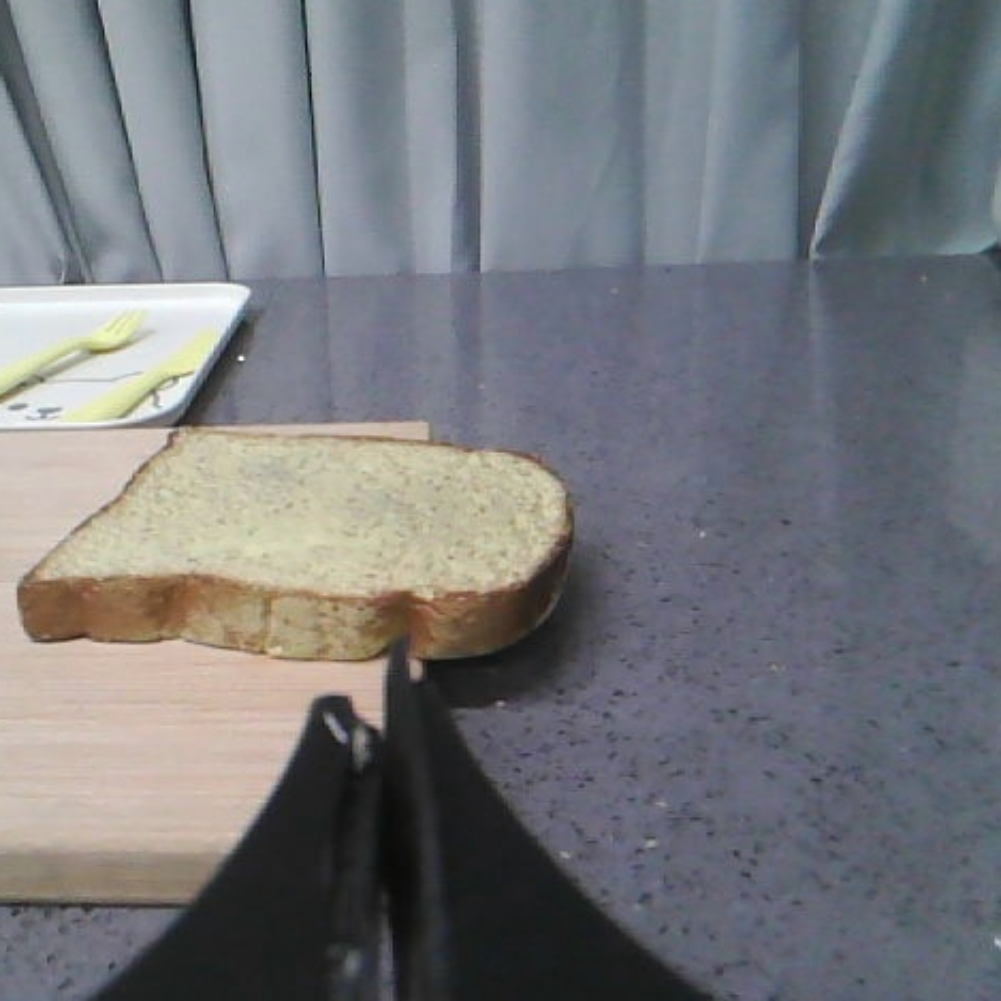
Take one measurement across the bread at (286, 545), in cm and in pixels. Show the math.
True size ~ 14.2 cm
Edge pixels: (69, 535), (566, 558)
Size in the image = sqrt((566 - 69)**2 + (558 - 535)**2) = 498 px
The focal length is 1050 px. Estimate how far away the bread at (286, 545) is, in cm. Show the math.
Distance from the camera = focal length * true size / size in the image = 1050 * 14.2 / 498 = 29.9 cm
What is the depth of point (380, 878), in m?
0.096
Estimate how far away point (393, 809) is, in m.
0.093
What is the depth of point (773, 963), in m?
0.199
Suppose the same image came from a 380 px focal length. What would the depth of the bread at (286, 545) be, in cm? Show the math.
Distance from the camera = focal length * true size / size in the image = 380 * 14.2 / 498 = 10.8 cm
